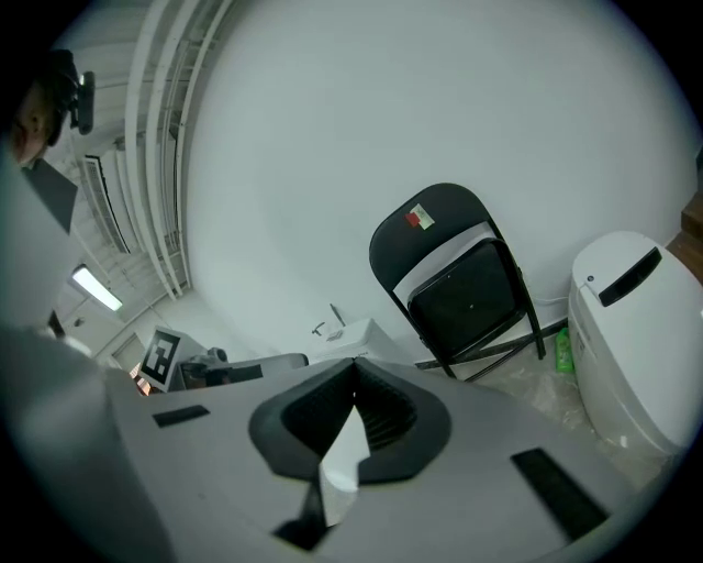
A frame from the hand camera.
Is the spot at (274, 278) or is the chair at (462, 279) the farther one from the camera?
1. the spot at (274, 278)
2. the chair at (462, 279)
1

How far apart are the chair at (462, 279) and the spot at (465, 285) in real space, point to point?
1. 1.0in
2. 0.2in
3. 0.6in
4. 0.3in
1

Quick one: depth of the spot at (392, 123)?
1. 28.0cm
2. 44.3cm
2

